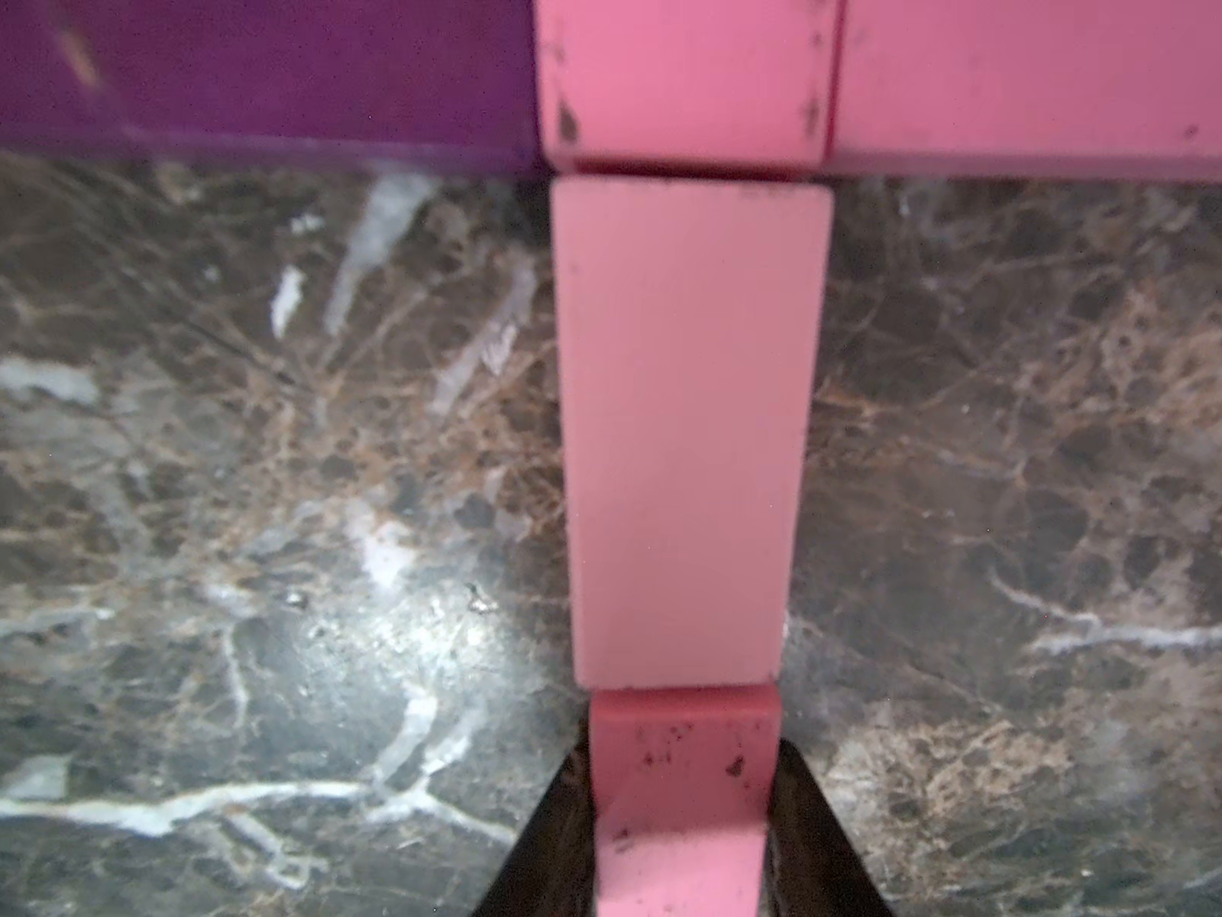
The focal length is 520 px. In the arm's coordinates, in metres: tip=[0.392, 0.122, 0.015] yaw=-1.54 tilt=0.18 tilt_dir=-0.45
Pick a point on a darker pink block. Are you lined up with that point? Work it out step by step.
Darker pink block: at (680, 833)
Where the gripper would land: (679, 764)
Error right in the image ≈ -0.001 m
Error up in the image ≈ 0.001 m
Image right, in the arm's axes = (cos(yaw), sin(yaw)) = (cos(-1.54), sin(-1.54)) = (0.031, -1.000)
Image up, in the arm's axes = (-sin(yaw), cos(yaw)) = (1.000, 0.031)
Move = error right × image right + error up × image up = -0.001 × (0.031, -1.000) + 0.001 × (1.000, 0.031) = (0.001, 0.001) m
New position = tip + move = (0.392, 0.122) + (0.001, 0.001) = (0.393, 0.123) m
Length of the move = √(0.001² + 0.001²) = 0.001 m
Lined up (within 0.02 m)? 0.001 < 0.02, so yes
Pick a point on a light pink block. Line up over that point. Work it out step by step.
Light pink block: at (683, 428)
Where the gripper would land: (679, 764)
Error right in the image ≈ -0.001 m
Error up in the image ≈ 0.063 m
Image right, in the arm's axes = (cos(yaw), sin(yaw)) = (cos(-1.54), sin(-1.54)) = (0.031, -1.000)
Image up, in the arm's axes = (-sin(yaw), cos(yaw)) = (1.000, 0.031)
Move = error right × image right + error up × image up = -0.001 × (0.031, -1.000) + 0.063 × (1.000, 0.031) = (0.063, 0.003) m
New position = tip + move = (0.392, 0.122) + (0.063, 0.003) = (0.455, 0.125) m
Length of the move = √(0.063² + 0.003²) = 0.063 m
Lined up before the move (within 0.02 m)? 0.063 ≥ 0.02, so no
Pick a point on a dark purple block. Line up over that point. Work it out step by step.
Dark purple block: at (253, 72)
Where the gripper would land: (679, 764)
Error right in the image ≈ -0.042 m
Error up in the image ≈ 0.095 m
Image right, in the arm's axes = (cos(yaw), sin(yaw)) = (cos(-1.54), sin(-1.54)) = (0.031, -1.000)
Image up, in the arm's axes = (-sin(yaw), cos(yaw)) = (1.000, 0.031)
Move = error right × image right + error up × image up = -0.042 × (0.031, -1.000) + 0.095 × (1.000, 0.031) = (0.094, 0.045) m
New position = tip + move = (0.392, 0.122) + (0.094, 0.045) = (0.486, 0.167) m
Length of the move = √(0.094² + 0.045²) = 0.104 m
Lined up before the move (within 0.02 m)? 0.104 ≥ 0.02, so no
